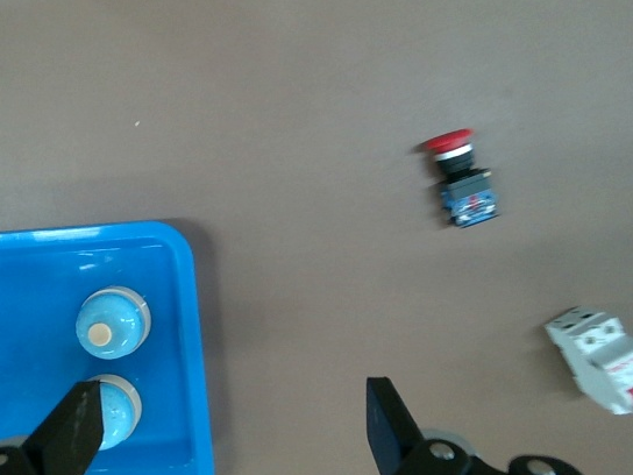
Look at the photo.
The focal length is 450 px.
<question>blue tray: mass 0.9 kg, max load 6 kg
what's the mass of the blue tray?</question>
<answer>0.9 kg</answer>
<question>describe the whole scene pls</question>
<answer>A blue tray sits at the left with light blue, white-rimmed rounded parts in it, on a plain grey-brown surface. To the right, a red mushroom-head push button with a blue contact block lies near the top, and a white circuit breaker is lower down at the right edge. Black gripper fingers reach in from the bottom, one of them over the tray.</answer>
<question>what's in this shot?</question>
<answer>A wrist-camera view of a grey-brown surface with a blue tray holding rounded blue and white items, a red-topped push button switch, a white circuit breaker and black gripper fingers at the bottom edge.</answer>
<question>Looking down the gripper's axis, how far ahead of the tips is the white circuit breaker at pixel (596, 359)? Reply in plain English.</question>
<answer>Looking down the gripper's axis, the fingertips are behind the white circuit breaker at pixel (596, 359) by 18.0 centimetres.</answer>
